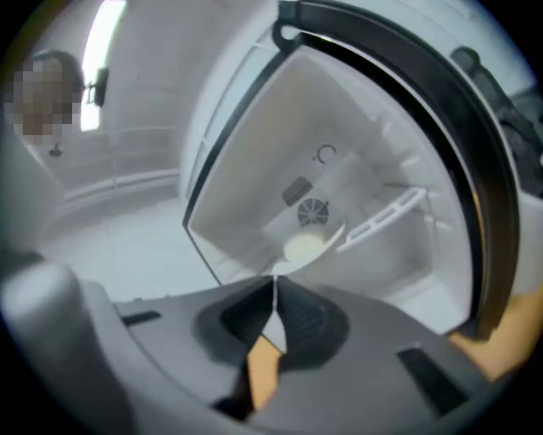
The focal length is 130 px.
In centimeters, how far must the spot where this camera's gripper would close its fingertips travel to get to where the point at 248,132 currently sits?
16.8

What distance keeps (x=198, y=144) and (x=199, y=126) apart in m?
0.220

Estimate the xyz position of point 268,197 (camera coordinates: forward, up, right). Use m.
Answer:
(0.379, 0.053, -0.017)

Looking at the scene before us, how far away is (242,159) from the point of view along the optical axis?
187 millimetres

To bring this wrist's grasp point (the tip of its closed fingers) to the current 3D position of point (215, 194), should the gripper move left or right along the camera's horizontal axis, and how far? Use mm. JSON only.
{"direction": "left", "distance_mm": 99}

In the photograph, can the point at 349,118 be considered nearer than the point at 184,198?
Yes

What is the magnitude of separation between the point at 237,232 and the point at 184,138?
2.008 metres

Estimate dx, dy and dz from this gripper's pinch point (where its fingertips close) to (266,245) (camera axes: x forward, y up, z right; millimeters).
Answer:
(287, -44, -16)

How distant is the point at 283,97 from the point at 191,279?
2001 mm

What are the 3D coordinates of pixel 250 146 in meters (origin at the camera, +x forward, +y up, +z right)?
(0.173, 0.101, -0.034)

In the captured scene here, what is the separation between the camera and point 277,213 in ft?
1.242

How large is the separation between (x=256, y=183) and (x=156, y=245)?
1.982m

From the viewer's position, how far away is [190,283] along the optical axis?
1.399 m

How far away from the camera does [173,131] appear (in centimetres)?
158.8

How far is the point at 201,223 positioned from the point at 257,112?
248 millimetres

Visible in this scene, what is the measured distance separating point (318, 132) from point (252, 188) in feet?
0.668

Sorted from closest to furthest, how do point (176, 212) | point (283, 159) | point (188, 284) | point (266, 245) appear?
point (283, 159)
point (266, 245)
point (188, 284)
point (176, 212)

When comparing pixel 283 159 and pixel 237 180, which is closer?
pixel 237 180

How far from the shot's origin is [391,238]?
0.777ft

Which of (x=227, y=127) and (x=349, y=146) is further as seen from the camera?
(x=349, y=146)

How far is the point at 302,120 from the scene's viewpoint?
185 mm

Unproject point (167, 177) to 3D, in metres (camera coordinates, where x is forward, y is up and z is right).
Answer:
(1.716, 0.633, -1.770)

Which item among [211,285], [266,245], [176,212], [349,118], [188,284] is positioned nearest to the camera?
[349,118]

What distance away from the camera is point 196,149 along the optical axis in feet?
4.521

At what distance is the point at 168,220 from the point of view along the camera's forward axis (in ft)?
5.491

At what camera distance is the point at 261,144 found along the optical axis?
0.185 m

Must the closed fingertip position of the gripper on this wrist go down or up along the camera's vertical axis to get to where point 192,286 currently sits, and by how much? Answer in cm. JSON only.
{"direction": "down", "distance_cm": 89.3}
